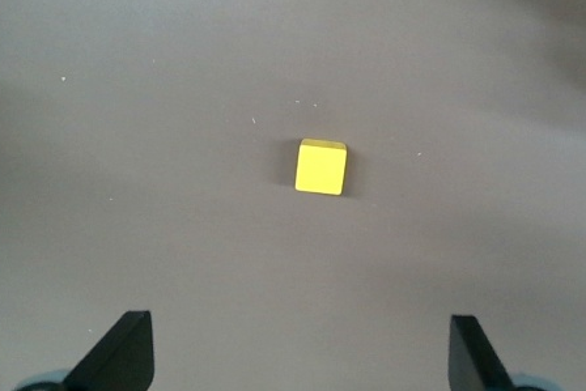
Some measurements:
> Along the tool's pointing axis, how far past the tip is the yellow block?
Approx. 37.3 cm.
